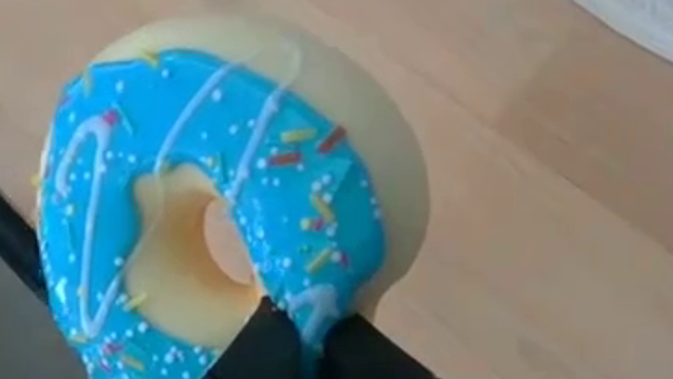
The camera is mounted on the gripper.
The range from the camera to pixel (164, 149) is 9.7 centimetres.
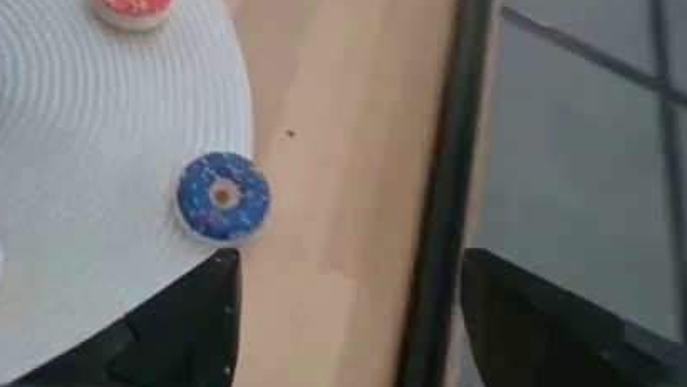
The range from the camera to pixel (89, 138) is 26.7 centimetres.
